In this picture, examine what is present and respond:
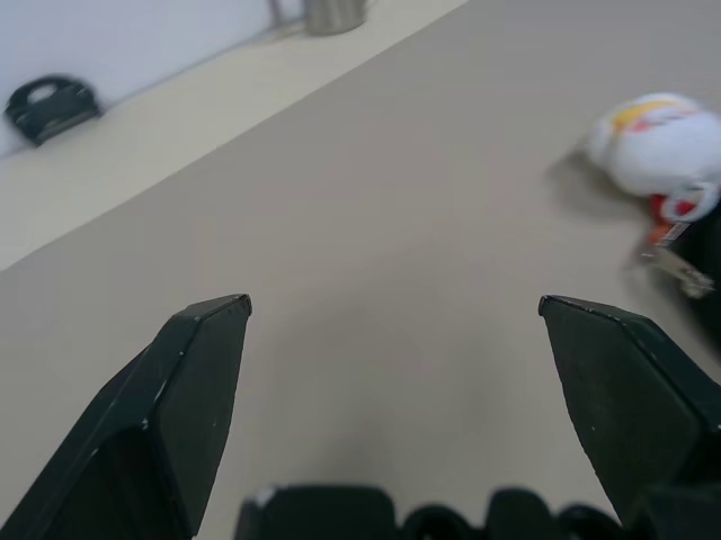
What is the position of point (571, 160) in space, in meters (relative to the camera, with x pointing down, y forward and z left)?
(-0.069, 0.268, -0.129)

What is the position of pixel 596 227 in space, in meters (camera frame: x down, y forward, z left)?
(-0.024, 0.228, -0.123)

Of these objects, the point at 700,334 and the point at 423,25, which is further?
the point at 423,25

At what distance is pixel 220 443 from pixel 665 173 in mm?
232

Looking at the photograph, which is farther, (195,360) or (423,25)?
(423,25)

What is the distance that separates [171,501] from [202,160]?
0.35 metres

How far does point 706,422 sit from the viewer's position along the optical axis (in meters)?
0.06

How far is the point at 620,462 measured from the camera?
72mm

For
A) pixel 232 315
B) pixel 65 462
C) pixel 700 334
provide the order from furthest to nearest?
pixel 700 334
pixel 232 315
pixel 65 462

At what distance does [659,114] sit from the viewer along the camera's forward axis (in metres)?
0.22

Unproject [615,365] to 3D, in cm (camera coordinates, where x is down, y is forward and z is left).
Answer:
(1.6, 7.5, -4.4)

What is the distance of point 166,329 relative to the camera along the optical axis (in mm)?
74

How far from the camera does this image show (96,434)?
0.06 m

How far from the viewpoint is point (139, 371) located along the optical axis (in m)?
0.07

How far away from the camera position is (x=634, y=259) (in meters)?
0.21

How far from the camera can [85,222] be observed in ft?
1.11

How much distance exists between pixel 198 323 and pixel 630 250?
0.21 meters

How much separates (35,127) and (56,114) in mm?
27

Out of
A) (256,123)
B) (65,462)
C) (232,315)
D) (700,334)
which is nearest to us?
(65,462)

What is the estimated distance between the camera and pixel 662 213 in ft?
0.70

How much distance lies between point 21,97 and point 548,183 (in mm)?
536

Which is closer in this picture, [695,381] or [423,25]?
[695,381]

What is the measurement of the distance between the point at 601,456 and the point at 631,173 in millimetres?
193
